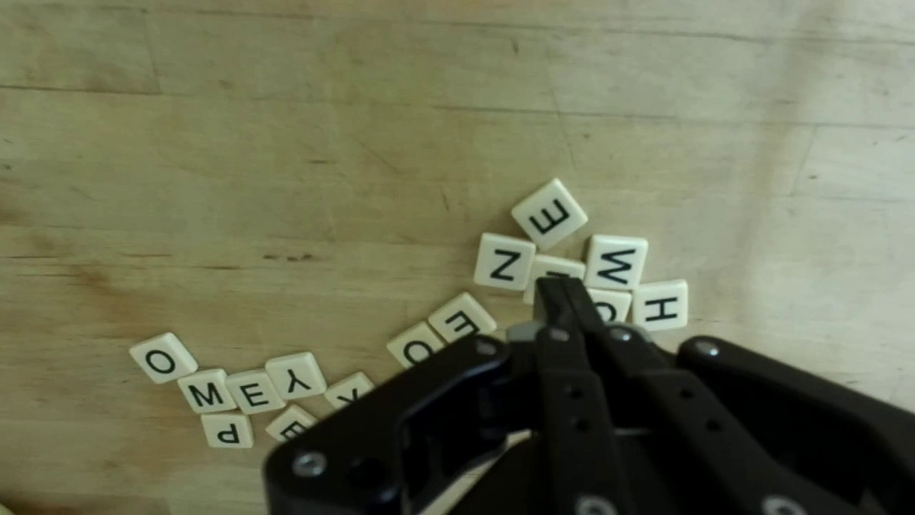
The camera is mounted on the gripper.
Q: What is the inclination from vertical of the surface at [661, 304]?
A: Approximately 88 degrees.
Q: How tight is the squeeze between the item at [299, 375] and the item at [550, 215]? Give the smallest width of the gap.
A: Approximately 9.6 cm.
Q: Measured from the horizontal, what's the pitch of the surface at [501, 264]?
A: Approximately 0 degrees.
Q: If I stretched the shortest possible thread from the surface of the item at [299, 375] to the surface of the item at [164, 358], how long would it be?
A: Approximately 2.9 cm.
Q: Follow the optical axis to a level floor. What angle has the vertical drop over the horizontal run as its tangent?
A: Approximately 62 degrees.
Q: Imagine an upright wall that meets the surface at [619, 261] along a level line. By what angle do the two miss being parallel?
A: Approximately 88 degrees.
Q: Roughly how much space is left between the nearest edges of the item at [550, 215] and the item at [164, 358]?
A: Approximately 13.7 cm.
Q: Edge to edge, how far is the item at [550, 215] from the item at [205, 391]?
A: Approximately 13.0 cm.
